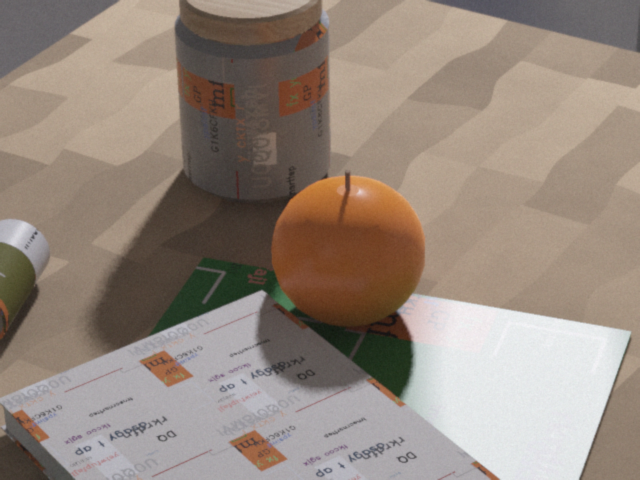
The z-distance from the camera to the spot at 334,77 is 116.6 cm.
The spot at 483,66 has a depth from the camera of 117.4 cm.
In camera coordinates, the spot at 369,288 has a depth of 91.6 cm.
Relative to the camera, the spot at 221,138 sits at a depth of 102.7 cm.
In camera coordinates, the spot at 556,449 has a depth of 87.3 cm.
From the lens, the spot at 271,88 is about 100.9 cm away.
